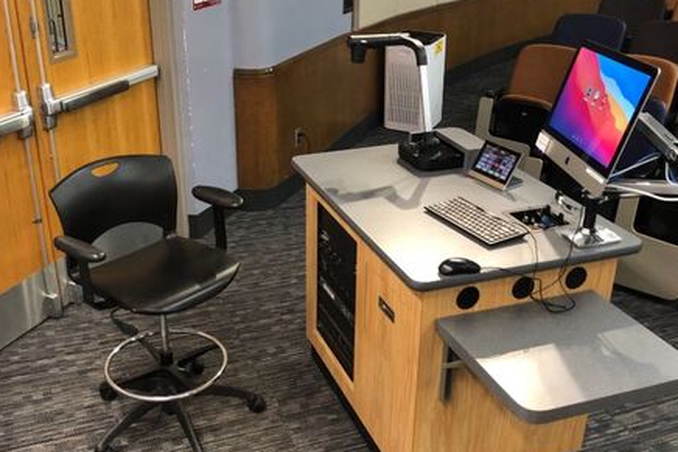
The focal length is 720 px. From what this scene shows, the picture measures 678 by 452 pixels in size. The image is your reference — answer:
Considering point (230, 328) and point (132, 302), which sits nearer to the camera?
point (132, 302)

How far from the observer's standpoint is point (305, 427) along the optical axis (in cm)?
262

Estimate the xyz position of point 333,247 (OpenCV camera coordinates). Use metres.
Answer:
(-0.02, 0.08, 2.58)

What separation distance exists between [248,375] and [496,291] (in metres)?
1.24

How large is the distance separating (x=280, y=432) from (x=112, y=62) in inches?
74.3

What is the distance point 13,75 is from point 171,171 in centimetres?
79

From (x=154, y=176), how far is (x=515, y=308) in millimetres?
1384

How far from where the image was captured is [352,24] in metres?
5.20

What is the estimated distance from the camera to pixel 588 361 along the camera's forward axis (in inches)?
70.4

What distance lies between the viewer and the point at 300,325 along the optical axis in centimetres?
322

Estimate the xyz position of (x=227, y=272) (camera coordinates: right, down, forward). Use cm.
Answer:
(-39, 16, 249)

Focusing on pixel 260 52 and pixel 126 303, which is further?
pixel 260 52

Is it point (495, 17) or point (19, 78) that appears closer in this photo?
point (19, 78)

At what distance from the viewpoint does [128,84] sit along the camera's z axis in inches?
132

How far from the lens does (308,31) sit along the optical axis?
4510 millimetres

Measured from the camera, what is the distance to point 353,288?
2.45 m

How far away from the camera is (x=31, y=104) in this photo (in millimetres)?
2909

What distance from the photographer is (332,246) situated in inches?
102

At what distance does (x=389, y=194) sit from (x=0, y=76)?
1597 millimetres

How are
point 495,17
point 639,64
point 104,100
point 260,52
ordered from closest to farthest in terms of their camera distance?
point 639,64 < point 104,100 < point 260,52 < point 495,17

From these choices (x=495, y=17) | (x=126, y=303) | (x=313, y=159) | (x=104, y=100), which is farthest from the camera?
(x=495, y=17)

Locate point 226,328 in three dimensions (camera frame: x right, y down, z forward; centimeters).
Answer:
(-50, 45, 317)

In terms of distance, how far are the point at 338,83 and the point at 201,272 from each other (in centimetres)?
282
